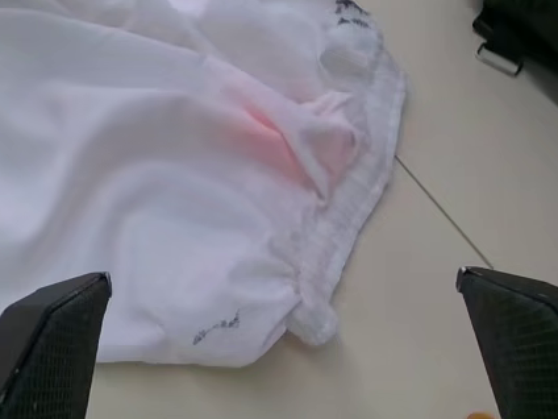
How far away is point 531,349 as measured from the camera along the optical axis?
0.08 meters

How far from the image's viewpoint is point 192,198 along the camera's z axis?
247 millimetres

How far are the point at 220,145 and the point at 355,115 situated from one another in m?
0.10

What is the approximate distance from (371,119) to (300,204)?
10.9 centimetres

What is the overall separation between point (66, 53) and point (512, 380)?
0.27 m

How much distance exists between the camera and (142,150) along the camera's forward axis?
10.02 inches

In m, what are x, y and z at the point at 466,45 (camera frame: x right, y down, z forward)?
(0.146, -0.128, 0.426)

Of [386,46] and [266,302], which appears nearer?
[266,302]

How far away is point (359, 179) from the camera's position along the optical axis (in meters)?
0.32

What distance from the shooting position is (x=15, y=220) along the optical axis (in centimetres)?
21.9

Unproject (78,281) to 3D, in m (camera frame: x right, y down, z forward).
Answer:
(-0.036, 0.013, 0.090)

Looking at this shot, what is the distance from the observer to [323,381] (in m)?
0.24

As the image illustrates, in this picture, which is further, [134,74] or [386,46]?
[386,46]

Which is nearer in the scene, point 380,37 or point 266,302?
point 266,302

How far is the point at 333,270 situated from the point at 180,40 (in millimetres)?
159

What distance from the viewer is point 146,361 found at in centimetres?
21.6

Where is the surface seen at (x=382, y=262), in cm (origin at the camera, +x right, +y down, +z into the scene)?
(5.6, 3.0, 28.9)

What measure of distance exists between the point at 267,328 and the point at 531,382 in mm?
144

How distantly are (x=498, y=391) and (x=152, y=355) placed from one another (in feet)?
0.52

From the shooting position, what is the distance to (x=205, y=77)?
0.956ft

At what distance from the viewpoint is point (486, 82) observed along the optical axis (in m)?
0.41
